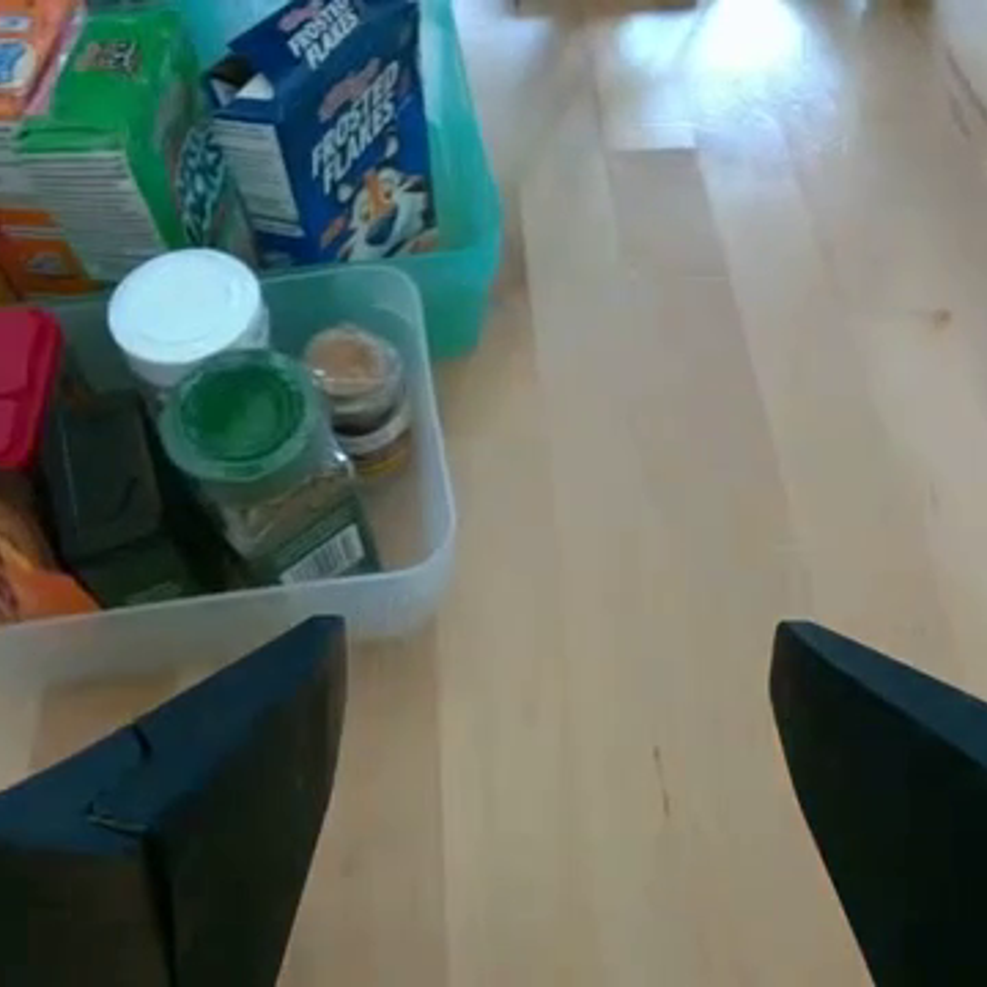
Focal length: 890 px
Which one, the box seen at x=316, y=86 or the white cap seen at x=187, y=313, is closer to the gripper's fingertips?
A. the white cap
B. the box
A
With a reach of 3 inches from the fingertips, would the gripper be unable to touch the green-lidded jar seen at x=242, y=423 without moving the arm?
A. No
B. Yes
B
